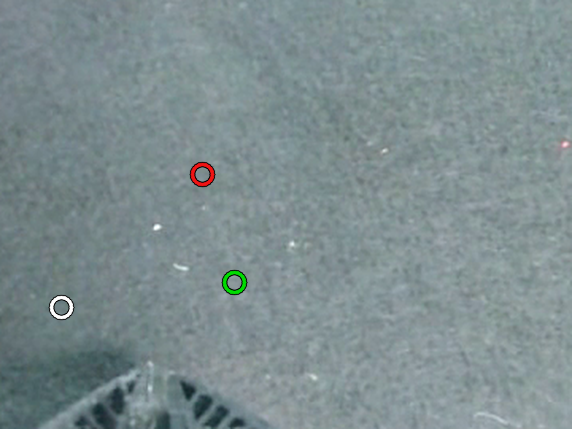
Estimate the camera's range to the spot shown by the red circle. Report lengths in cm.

14.9 cm.

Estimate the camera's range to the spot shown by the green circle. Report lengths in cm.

14.5 cm.

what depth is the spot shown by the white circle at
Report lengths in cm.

13.6 cm.

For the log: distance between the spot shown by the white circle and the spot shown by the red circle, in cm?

4.0 cm.

